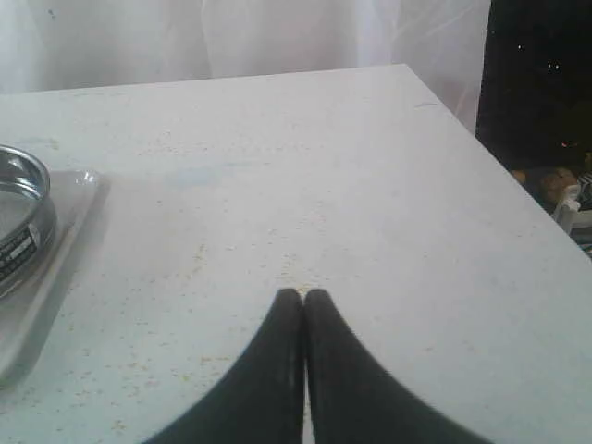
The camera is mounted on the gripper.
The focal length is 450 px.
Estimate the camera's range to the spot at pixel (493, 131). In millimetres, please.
Around 1882 millimetres.

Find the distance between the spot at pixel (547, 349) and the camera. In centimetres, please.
Somewhere near 29.4 centimetres.

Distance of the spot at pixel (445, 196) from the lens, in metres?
I'd estimate 0.434 metres.

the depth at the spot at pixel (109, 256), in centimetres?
Estimated at 38.0 centimetres.

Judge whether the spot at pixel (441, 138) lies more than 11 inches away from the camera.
yes

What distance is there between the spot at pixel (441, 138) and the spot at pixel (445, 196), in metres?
roughly 0.118 metres

